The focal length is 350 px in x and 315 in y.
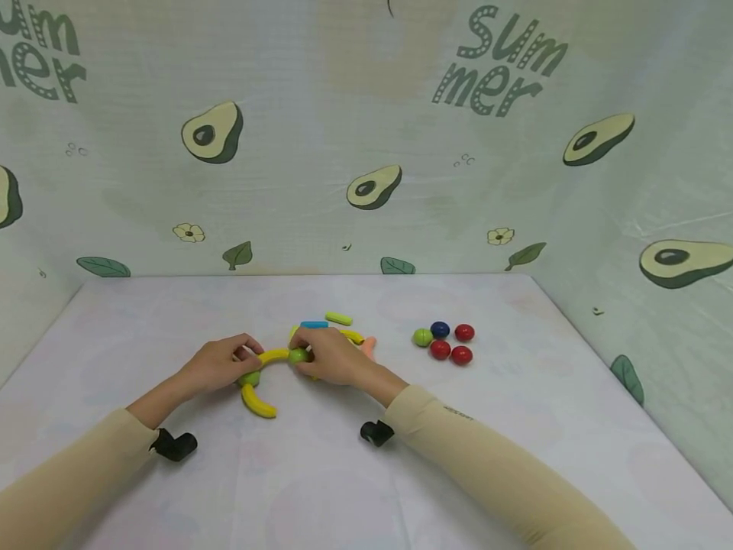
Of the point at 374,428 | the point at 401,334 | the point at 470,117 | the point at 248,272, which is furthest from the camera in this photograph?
the point at 248,272

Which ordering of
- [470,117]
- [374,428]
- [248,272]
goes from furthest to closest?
[248,272] → [470,117] → [374,428]

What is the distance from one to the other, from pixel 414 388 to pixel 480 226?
43.0 centimetres

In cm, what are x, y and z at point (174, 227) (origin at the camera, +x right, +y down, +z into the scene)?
(-35.9, -10.0, 62.0)

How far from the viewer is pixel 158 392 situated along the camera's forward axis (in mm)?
407

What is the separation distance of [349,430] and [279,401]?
4.49 inches

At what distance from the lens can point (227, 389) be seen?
0.52 meters

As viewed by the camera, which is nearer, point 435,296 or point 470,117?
point 470,117

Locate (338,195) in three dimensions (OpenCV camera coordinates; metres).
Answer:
(-0.051, -0.156, 0.619)

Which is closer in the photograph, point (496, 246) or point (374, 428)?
point (374, 428)

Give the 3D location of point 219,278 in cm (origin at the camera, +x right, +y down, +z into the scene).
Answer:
(-33.0, 0.8, 75.3)

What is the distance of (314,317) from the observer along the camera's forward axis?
0.67 metres

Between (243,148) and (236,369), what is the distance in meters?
0.37

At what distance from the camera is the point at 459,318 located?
28.17 inches

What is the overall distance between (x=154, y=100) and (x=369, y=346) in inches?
20.88

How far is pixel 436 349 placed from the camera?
2.040 feet

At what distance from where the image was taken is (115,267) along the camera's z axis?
687 millimetres

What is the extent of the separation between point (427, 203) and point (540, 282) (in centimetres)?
35.7

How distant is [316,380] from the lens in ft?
1.80

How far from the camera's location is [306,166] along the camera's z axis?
22.23 inches

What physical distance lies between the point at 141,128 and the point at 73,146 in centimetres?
12.5

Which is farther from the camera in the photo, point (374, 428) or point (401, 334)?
point (401, 334)

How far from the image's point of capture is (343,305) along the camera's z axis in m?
0.71
